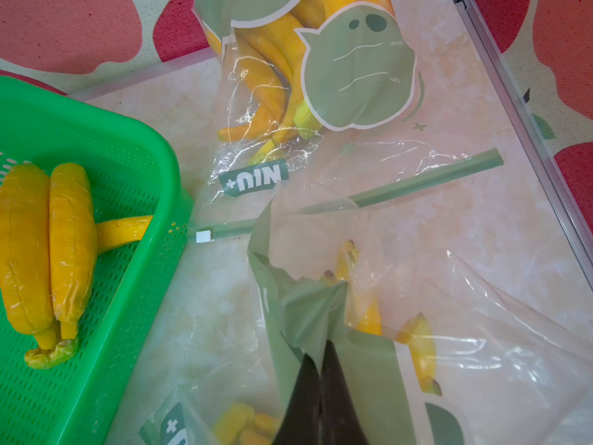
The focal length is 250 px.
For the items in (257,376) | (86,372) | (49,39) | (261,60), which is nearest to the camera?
(86,372)

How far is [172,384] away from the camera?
28.0 centimetres

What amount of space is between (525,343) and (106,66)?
0.597 meters

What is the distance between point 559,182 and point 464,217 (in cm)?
11.5

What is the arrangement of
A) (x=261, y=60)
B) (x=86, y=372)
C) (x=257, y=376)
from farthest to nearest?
(x=257, y=376) → (x=261, y=60) → (x=86, y=372)

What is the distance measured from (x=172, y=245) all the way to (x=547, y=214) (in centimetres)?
39.8

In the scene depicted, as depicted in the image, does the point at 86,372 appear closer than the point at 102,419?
Yes

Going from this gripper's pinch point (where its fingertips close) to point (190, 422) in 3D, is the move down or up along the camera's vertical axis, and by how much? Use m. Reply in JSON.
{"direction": "down", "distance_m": 0.128}

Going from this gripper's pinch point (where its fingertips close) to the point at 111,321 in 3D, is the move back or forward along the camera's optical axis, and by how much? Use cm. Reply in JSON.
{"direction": "forward", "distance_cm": 10.4}

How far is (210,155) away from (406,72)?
238 mm

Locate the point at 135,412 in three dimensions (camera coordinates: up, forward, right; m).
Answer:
(-0.186, 0.281, -0.169)

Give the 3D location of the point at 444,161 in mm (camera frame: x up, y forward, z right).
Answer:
(67, 277, 174)

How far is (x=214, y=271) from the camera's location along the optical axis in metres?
0.296

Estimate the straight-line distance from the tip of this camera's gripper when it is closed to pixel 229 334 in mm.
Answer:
211

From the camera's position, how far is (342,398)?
0.067m

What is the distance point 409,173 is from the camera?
280 millimetres

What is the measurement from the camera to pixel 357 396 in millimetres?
80

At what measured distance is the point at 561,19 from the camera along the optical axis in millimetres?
242

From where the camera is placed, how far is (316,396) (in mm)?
69

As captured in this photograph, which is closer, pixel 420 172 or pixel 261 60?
pixel 261 60

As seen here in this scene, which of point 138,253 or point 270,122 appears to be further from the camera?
point 270,122

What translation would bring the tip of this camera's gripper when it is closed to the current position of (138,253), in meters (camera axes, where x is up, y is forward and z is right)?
(0.026, 0.113, -0.133)

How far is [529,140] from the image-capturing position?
26.9 cm

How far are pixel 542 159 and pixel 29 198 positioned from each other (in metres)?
0.532

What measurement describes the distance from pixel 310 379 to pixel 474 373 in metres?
0.254

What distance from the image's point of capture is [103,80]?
0.381 metres

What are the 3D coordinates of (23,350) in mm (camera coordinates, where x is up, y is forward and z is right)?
(-134, 308, -305)
